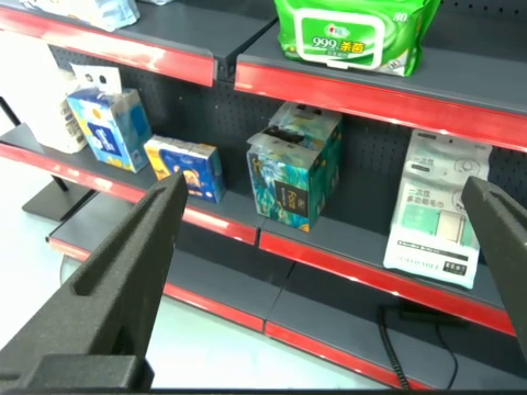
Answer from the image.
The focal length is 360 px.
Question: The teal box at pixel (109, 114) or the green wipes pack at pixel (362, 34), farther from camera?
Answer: The teal box

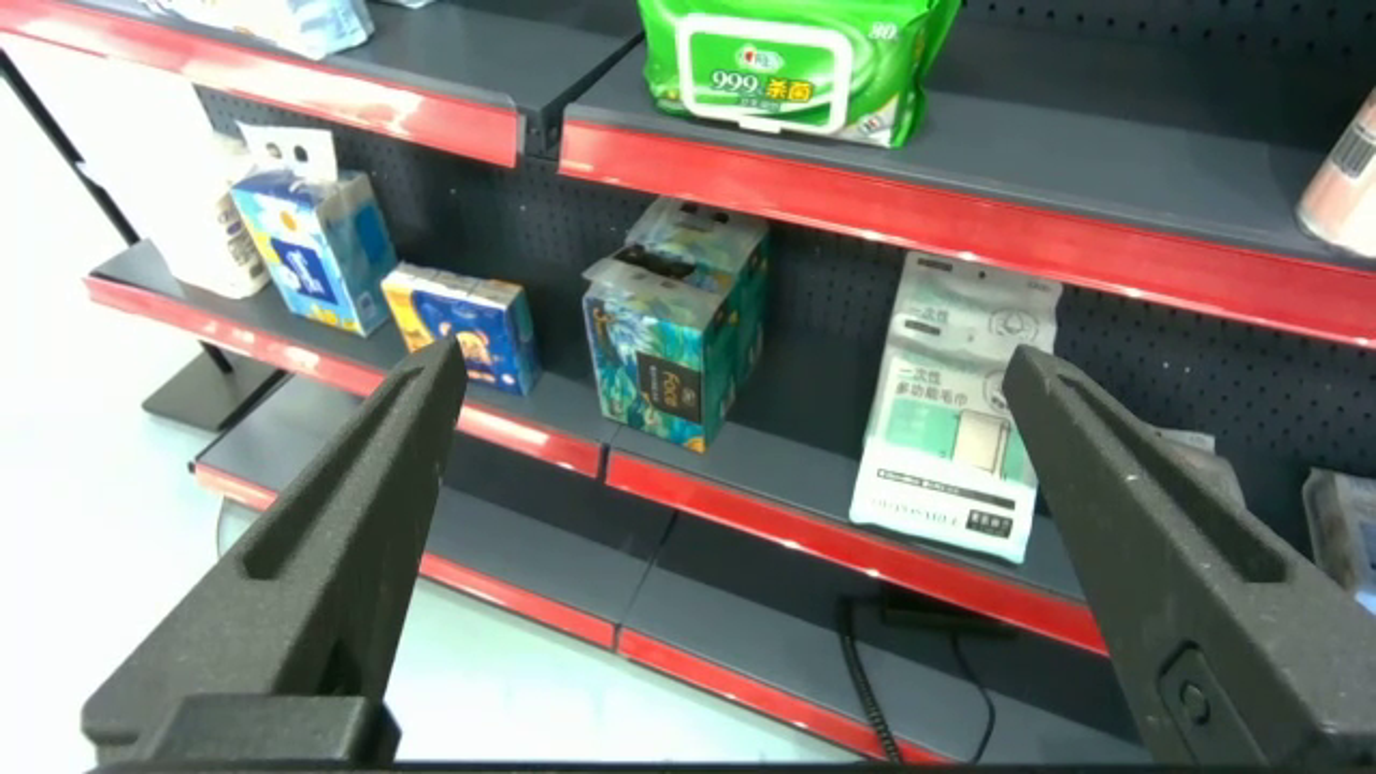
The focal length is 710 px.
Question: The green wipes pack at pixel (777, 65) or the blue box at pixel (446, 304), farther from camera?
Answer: The blue box

